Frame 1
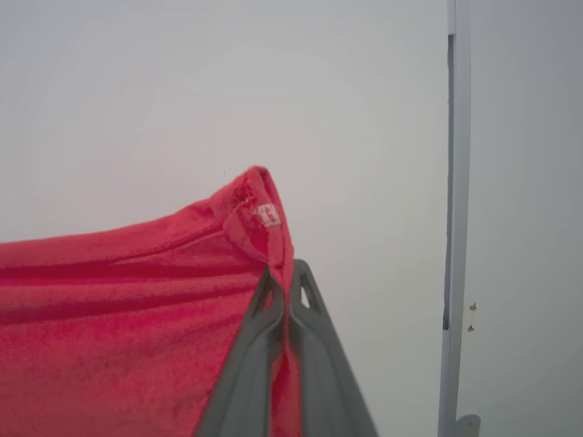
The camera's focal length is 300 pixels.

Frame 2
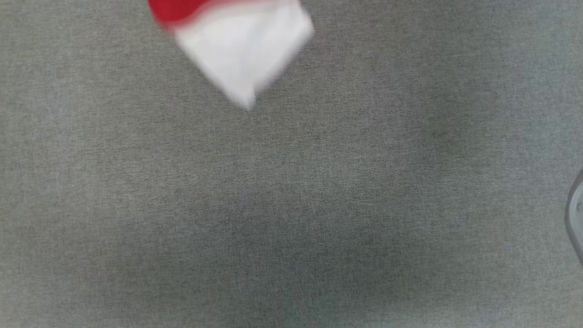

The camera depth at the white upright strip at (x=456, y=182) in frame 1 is 0.414m.
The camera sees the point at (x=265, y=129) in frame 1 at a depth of 0.376m.
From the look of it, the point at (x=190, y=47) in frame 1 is 0.348m from the camera.
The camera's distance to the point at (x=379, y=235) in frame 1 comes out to 0.394m.
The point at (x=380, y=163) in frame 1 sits 0.396m from the camera.
